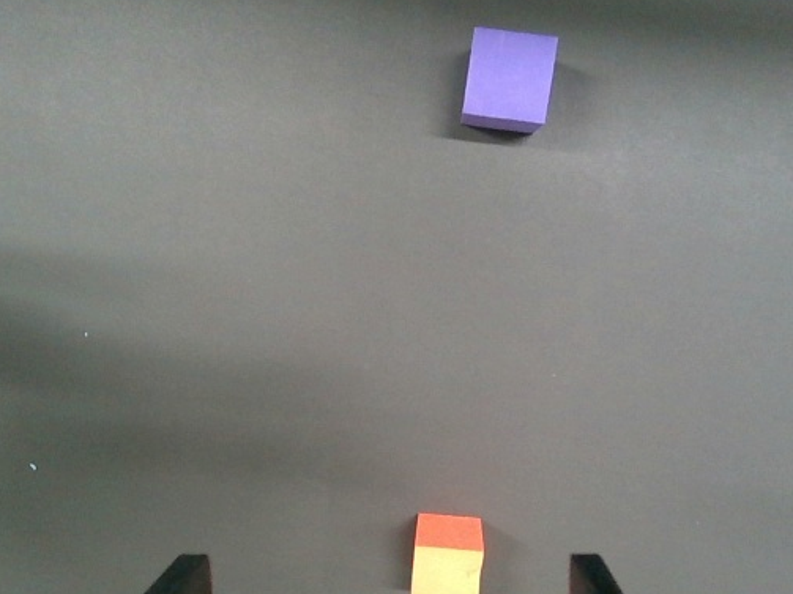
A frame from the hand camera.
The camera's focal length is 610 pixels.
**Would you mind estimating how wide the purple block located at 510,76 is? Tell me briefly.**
The purple block located at 510,76: about 2.4 inches.

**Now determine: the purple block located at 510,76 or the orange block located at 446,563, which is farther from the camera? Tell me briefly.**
The orange block, I'd say.

